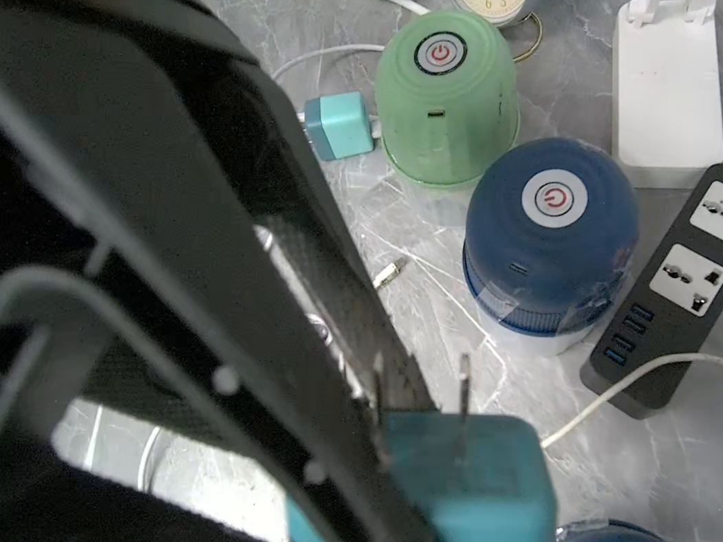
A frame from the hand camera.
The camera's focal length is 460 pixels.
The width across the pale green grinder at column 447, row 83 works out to 78 mm.
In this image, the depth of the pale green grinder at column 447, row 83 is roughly 253 mm.
